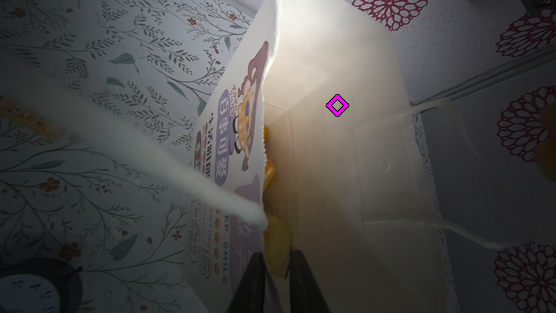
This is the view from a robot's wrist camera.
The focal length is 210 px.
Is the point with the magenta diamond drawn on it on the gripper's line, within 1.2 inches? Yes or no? no
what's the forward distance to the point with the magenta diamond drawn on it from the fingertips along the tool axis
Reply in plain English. Still 6.1 inches.
